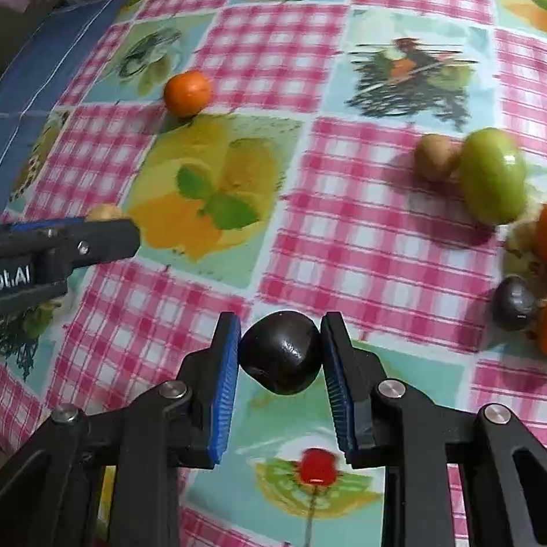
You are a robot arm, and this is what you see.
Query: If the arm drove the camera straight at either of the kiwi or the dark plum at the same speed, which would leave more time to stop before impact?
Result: the kiwi
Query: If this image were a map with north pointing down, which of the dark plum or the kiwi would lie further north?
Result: the dark plum
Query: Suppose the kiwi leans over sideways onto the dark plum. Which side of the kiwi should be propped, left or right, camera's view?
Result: left
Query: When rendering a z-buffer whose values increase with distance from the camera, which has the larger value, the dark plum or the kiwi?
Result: the kiwi
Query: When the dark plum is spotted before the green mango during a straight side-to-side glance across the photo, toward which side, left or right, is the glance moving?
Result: right
